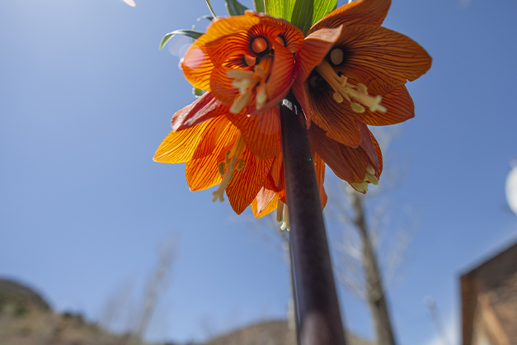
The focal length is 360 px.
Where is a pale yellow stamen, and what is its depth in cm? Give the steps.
Location: (350, 90)
Opposite edges: (317, 66), (386, 111)
Span in the image = √((386 - 317)² + (111 - 66)²) = 82 px
True span ≈ 4.2 cm
Distance = focal length × true span / span in the image = 360 × 4.2 / 82 = 18.4 cm
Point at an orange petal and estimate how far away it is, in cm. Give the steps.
Location: (381, 58)
Opposite edges: (336, 45), (428, 69)
Span in the image = √((428 - 336)² + (69 - 45)²) = 95 px
True span ≈ 4.9 cm
Distance = focal length × true span / span in the image = 360 × 4.9 / 95 = 18.6 cm
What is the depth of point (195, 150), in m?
0.21
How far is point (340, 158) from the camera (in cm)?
19.1
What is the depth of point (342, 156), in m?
0.19
